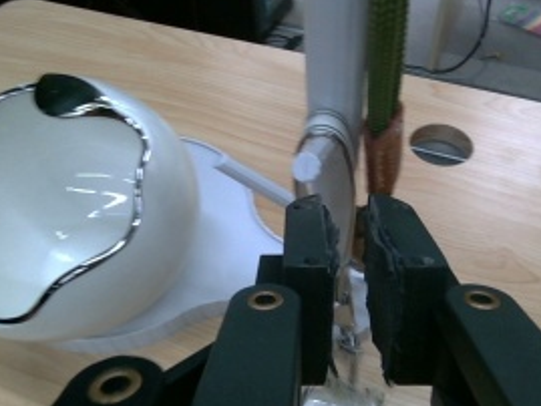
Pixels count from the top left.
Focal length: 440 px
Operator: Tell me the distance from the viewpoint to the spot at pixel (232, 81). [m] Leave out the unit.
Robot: 0.42
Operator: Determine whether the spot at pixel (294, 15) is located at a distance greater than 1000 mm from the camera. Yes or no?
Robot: yes
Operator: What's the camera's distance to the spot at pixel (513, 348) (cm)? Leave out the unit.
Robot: 6
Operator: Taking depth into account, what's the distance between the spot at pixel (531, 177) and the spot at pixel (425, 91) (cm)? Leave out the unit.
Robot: 12
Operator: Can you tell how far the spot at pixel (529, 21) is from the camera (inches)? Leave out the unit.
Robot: 64
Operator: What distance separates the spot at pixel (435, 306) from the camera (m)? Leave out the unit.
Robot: 0.07
